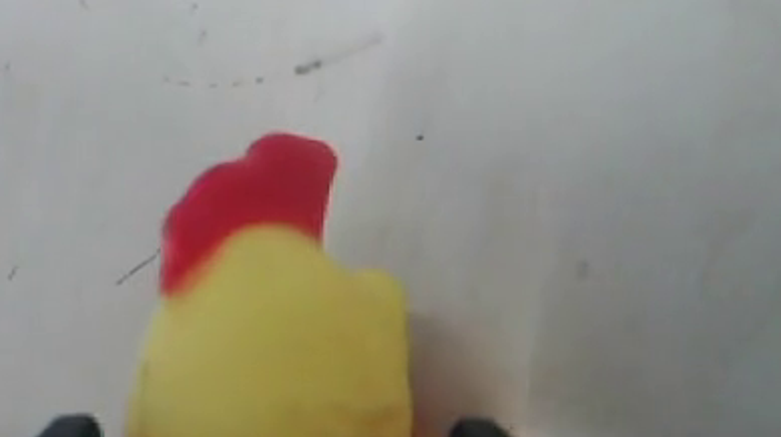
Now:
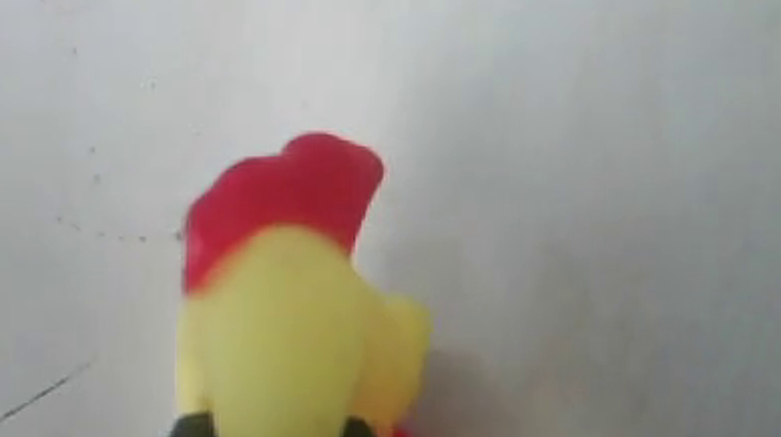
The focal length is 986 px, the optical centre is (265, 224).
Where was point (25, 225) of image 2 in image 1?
[128, 93]
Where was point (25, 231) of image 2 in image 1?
[129, 99]
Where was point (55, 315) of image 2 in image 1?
[170, 173]
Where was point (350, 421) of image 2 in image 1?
on the gripper
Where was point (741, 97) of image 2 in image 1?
out of view
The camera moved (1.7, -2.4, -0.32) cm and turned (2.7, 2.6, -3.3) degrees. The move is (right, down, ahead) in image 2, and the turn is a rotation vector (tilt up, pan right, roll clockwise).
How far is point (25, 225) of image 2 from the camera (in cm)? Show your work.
In image 1: (128, 93)
Lens distortion: small
Without the rotation = (128, 93) rotated by (-2.7, -2.6, 3.3) degrees = (89, 130)
Parallax in y = 130 - 225 = -95 px
Pixels from centre = 130 - 224 = -94 px
Depth = (focal length × move down - pixels from centre × move ahead) / parallax = (986 × (-2.4) - (-94) × (-0.32)) / (-95) = (-2366.4 - 30.08) / (-95) = -2396.48 / (-95) = 25.2 cm
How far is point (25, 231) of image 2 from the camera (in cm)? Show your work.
In image 1: (129, 99)
Lens distortion: small
Without the rotation = (129, 99) rotated by (-2.7, -2.6, 3.3) degrees = (90, 136)
Parallax in y = 136 - 231 = -95 px
Pixels from centre = 136 - 224 = -88 px
Depth = (focal length × move down - pixels from centre × move ahead) / parallax = (986 × (-2.4) - (-88) × (-0.32)) / (-95) = (-2366.4 - 28.16) / (-95) = -2394.56 / (-95) = 25.2 cm
